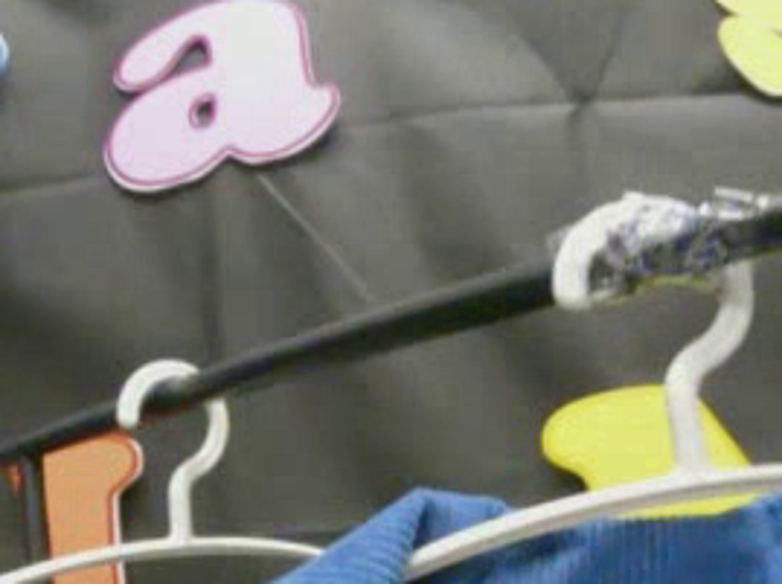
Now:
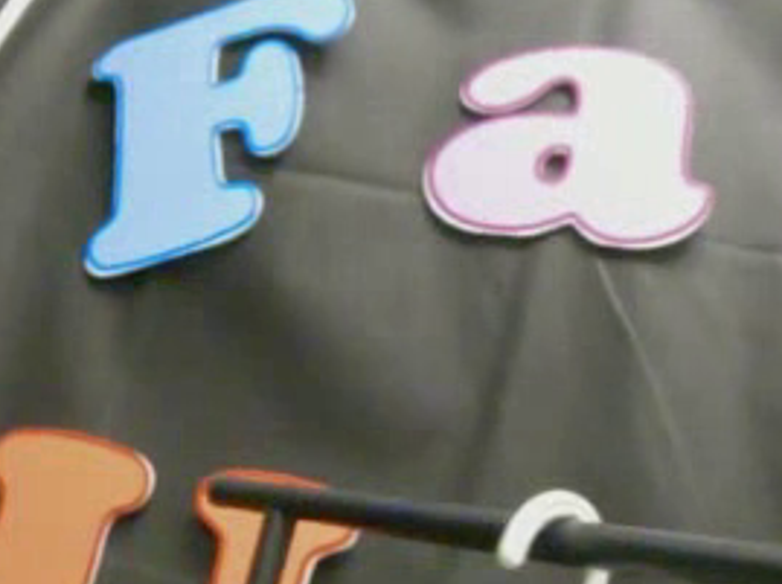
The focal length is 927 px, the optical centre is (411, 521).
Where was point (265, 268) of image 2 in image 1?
[6, 279]
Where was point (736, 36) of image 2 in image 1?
out of view
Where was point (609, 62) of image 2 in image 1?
[225, 11]
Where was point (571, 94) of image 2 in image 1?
[203, 48]
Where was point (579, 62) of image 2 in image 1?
[202, 19]
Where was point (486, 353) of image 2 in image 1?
[196, 283]
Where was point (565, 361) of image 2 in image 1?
[259, 267]
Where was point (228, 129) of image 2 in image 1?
out of view
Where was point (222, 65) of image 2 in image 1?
out of view
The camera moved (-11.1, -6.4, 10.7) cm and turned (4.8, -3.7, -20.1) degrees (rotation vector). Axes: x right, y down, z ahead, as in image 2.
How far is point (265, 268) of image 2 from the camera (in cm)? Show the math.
In image 1: (6, 279)
Lens distortion: too large to triangulate
Depth by eye ≈ 68.3 cm
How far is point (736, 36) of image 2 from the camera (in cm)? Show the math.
In image 1: out of view, so can't triangulate
Depth by eye ≈ 68.1 cm
